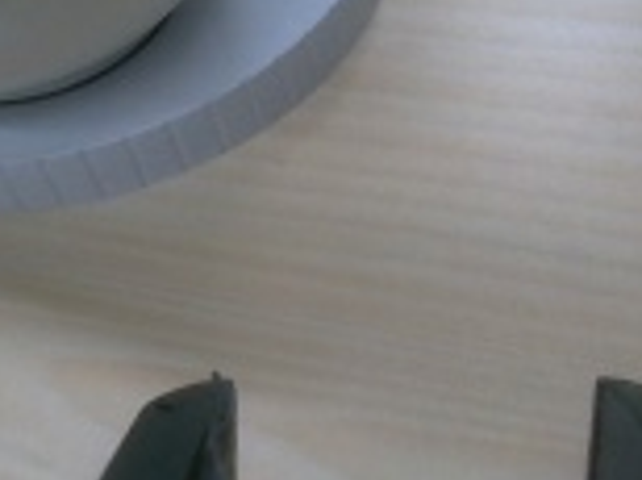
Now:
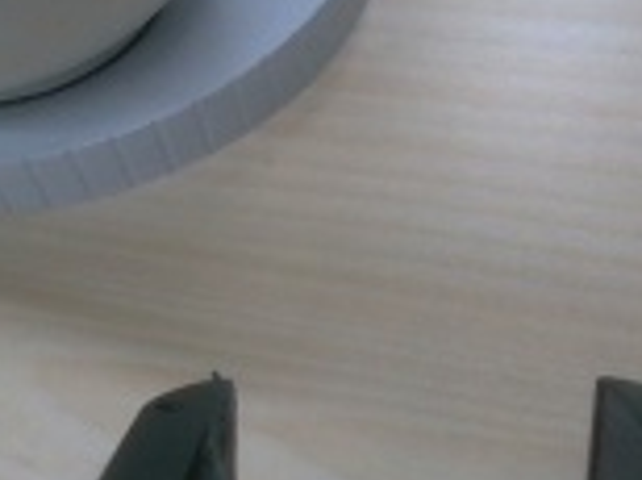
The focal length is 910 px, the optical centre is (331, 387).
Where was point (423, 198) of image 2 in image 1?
[435, 200]
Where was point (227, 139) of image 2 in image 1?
[239, 139]
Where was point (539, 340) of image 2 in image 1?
[550, 344]
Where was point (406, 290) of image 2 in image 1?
[418, 292]
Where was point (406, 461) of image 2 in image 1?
[417, 464]
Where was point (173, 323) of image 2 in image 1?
[185, 324]
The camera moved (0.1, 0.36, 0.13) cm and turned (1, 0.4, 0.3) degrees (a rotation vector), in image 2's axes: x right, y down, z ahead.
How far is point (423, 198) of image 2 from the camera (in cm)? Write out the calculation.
Same point in image 1: (435, 200)
Lens distortion: small
With the camera's turn undone = (435, 200) rotated by (-1, -0.4, -0.3) degrees = (427, 216)
Disparity in y = 216 − 198 = 18 px
Pixels from centre = 216 − 387 = -171 px
Depth = (focal length × move down − pixels from centre × move ahead) / disparity = (910 × 0.36 − (-171) × 0.13) / 18 = (327.6 − (-22.23)) / 18 = 349.83 / 18 = 19.4 cm
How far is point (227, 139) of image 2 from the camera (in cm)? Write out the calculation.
Same point in image 1: (239, 139)
Lens distortion: small
With the camera's turn undone = (239, 139) rotated by (-1, -0.4, -0.3) degrees = (232, 156)
Disparity in y = 156 − 139 = 17 px
Pixels from centre = 156 − 387 = -231 px
Depth = (focal length × move down − pixels from centre × move ahead) / disparity = (910 × 0.36 − (-231) × 0.13) / 17 = (327.6 − (-30.03)) / 17 = 357.63 / 17 = 21.0 cm
